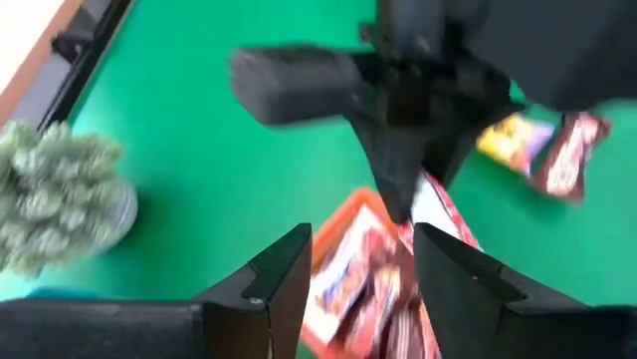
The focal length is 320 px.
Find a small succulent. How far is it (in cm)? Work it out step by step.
Position in the image: (61, 183)
Opposite edges: (61, 124), (61, 263)
Apparent span = 263 − 124 = 139 px
True span ≈ 12.1 cm
Distance from the camera = focal length × true span / apparent span = 320 × 12.1 / 139 = 27.9 cm
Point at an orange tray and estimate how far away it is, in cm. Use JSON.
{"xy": [328, 237], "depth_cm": 26.0}
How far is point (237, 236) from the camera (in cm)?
33.4
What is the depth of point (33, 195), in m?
0.256
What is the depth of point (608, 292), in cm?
24.8
